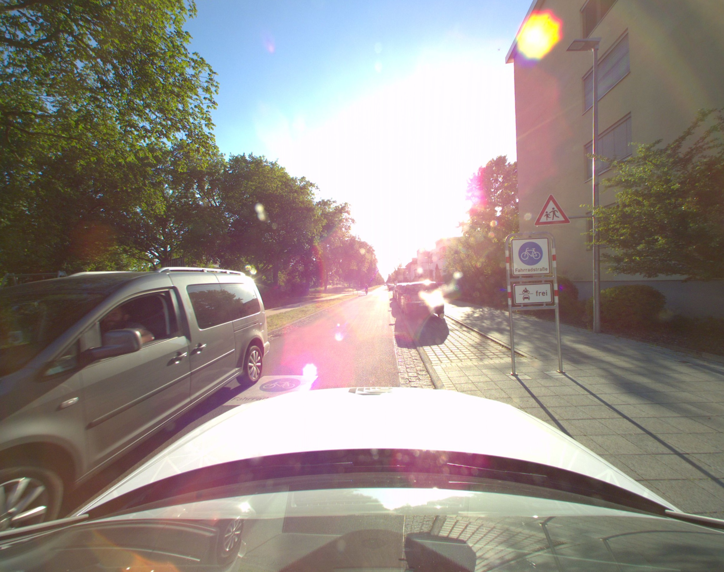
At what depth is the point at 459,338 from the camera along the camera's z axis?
24.3 ft

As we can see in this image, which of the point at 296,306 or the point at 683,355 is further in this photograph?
the point at 296,306

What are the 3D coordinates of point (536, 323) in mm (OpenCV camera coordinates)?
(5349, 1198, 8536)

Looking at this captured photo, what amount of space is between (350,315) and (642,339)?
10.8 meters

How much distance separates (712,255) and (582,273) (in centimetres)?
714

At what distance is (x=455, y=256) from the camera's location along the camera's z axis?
2092 centimetres

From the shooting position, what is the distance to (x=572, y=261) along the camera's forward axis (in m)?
12.1

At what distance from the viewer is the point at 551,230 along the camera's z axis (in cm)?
1362

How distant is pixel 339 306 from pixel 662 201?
17.9 m

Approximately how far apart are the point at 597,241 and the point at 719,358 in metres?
3.23

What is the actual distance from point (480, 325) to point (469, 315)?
94.7 inches

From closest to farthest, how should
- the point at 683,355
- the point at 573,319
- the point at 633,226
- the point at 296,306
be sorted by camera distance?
the point at 683,355
the point at 633,226
the point at 573,319
the point at 296,306

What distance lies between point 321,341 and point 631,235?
26.9 feet

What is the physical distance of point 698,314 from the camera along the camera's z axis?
713 centimetres

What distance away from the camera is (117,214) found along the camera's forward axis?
9816 mm

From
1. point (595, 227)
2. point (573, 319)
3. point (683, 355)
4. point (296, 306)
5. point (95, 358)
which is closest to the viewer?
point (95, 358)

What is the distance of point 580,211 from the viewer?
11.4m

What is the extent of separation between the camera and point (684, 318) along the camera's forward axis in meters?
6.13

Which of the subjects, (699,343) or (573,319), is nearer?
(699,343)

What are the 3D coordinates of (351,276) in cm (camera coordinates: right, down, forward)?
(-437, -226, 7479)

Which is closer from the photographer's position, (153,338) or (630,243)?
(153,338)

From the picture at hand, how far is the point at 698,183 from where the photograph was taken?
5005 mm

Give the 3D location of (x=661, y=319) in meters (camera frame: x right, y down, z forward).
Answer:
(6.82, 0.80, 6.28)
